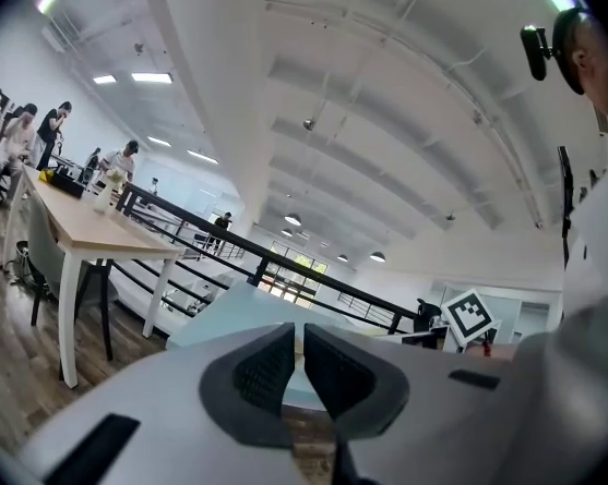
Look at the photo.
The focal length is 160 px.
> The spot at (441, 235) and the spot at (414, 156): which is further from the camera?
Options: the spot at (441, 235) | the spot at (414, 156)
the spot at (441, 235)
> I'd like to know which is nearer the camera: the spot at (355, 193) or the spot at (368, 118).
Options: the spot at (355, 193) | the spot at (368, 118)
the spot at (368, 118)
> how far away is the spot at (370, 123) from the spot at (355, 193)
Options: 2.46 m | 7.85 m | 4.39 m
2.46 m
